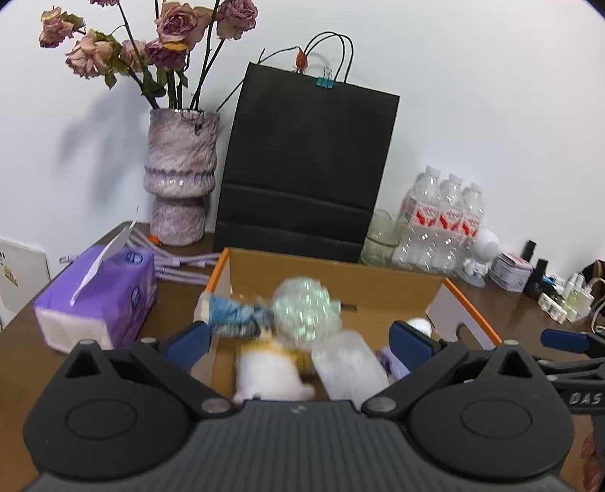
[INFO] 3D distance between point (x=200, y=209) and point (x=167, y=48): 29.5 cm
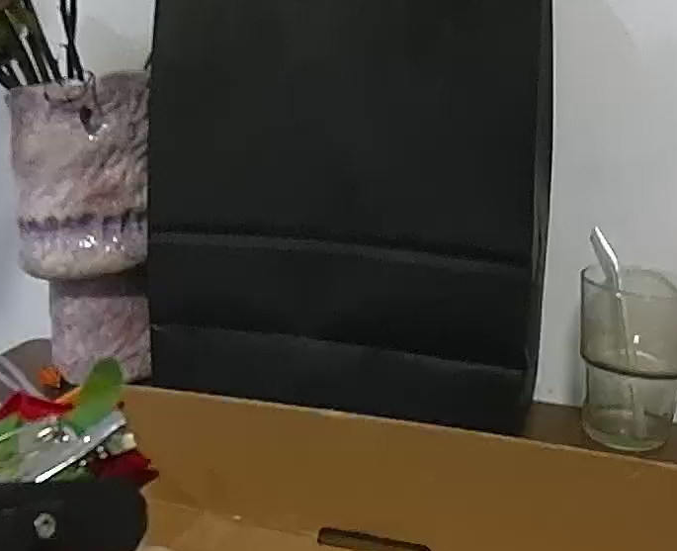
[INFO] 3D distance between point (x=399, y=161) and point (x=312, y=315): 11.2 cm
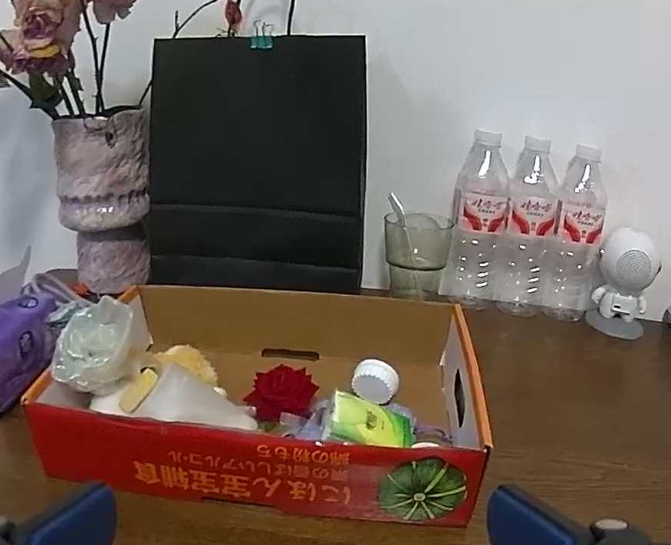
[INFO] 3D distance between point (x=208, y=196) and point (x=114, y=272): 17.9 cm
